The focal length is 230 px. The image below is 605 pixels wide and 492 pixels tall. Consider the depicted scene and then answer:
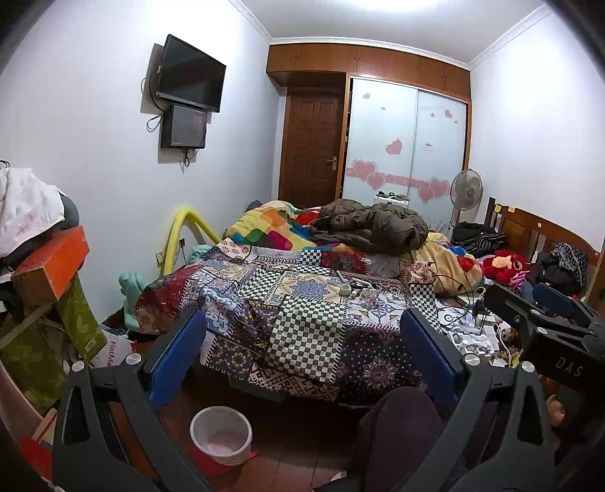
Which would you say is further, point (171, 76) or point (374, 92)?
point (374, 92)

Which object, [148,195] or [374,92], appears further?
[374,92]

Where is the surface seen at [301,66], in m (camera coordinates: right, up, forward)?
(-0.012, 2.145, 2.206)

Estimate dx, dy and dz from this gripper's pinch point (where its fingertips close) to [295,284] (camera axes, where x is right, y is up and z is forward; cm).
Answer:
(-2.5, -11.0, 68.6)

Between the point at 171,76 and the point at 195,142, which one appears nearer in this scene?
the point at 171,76

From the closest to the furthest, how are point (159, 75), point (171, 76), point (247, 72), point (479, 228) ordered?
1. point (159, 75)
2. point (171, 76)
3. point (479, 228)
4. point (247, 72)

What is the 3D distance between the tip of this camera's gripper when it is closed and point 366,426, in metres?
0.381

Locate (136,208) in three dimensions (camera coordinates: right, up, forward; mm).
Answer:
(-981, 209, 1101)

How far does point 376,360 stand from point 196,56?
1.916 metres

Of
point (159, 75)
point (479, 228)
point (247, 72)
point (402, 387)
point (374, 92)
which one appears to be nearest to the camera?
point (402, 387)

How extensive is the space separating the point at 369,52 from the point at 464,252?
2.493 m

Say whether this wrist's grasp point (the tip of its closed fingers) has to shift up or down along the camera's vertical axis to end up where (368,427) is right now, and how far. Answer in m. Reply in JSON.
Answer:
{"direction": "down", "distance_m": 0.305}

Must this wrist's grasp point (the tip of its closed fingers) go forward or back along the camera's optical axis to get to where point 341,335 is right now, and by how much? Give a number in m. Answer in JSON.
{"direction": "forward", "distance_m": 0.482}

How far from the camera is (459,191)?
185.3 centimetres

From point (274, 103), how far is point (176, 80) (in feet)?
6.877

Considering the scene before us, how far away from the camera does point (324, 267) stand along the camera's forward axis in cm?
94.9

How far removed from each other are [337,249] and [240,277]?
466mm

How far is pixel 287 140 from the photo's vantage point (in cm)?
317.6

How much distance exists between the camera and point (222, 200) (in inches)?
82.85

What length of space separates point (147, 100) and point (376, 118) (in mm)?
2287

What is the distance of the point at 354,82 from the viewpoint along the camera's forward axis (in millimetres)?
2188

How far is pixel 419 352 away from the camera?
3.43 inches

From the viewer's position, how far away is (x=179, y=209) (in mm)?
1510

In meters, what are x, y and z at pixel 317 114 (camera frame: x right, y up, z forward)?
(0.213, 1.850, 2.959)

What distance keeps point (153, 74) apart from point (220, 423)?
171.4 cm

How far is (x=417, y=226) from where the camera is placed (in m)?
1.040

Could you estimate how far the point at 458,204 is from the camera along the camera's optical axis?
1.920 metres
